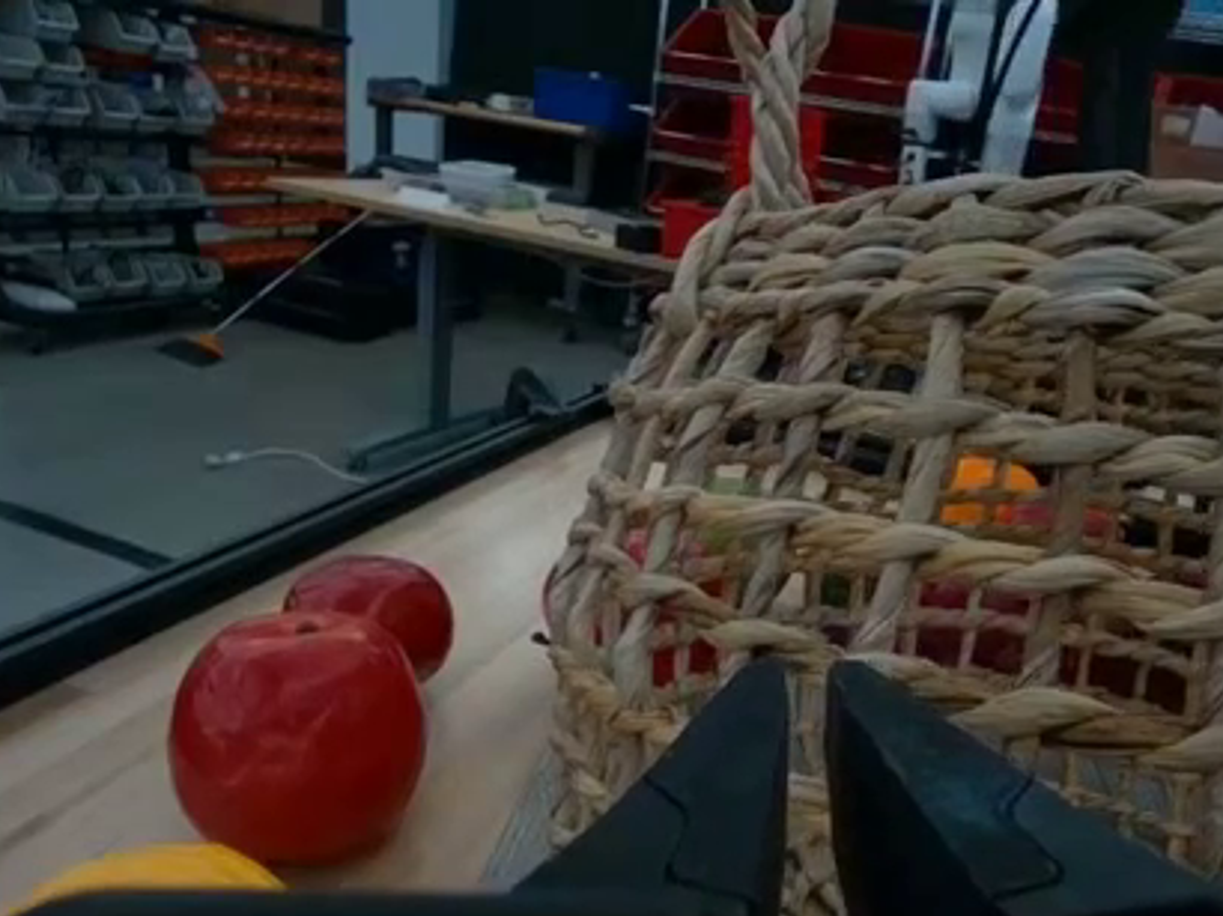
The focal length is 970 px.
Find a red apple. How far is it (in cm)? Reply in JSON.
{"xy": [296, 732], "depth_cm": 28.3}
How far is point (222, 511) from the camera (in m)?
2.250
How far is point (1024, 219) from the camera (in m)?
0.179
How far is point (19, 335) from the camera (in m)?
3.106
